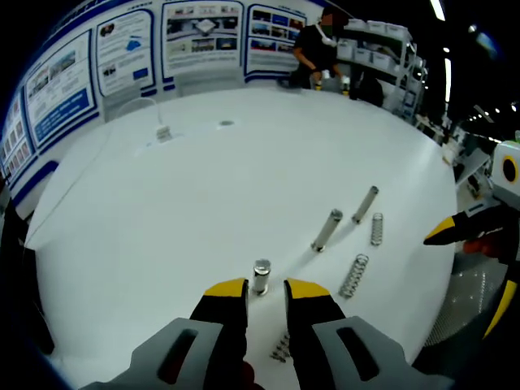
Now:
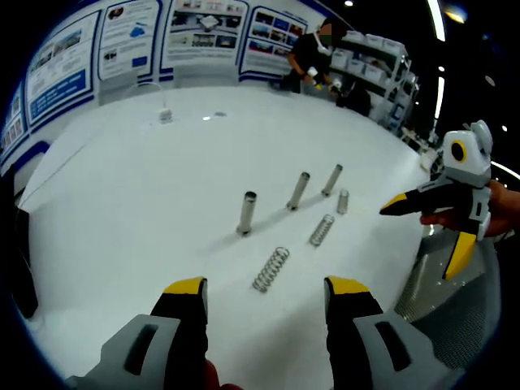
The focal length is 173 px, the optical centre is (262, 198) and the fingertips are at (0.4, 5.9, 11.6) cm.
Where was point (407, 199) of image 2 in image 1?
[455, 226]
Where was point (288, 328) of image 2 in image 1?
out of view
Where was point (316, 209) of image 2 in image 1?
[347, 243]
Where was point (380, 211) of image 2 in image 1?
[424, 241]
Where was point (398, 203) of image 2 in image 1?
[444, 231]
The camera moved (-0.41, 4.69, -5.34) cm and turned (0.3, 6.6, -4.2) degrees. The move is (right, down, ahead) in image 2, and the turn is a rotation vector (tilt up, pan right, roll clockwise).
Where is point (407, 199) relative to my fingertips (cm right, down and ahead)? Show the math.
Same point in image 1: (455, 226)
Lens distortion: too large to triangulate
Depth ~ 17.7 cm
Right of the camera ~ 20.1 cm
Down from the camera ~ 0.1 cm
From the fingertips = (right, down, depth) - fingertips = (20.1, 0.1, 17.7) - (0.4, 5.9, 11.6) = (19.7, -5.8, 6.1) cm
If I closed now, would that point be between the fingertips? no
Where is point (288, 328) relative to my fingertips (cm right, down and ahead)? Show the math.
Same point in image 1: out of view, so can't triangulate
Depth ~ 12.6 cm
Right of the camera ~ 2.4 cm
Down from the camera ~ 12.1 cm
From the fingertips = (right, down, depth) - fingertips = (2.4, 12.1, 12.6) - (0.4, 5.9, 11.6) = (2.0, 6.2, 1.0) cm
If I closed now, would that point be between the fingertips? no
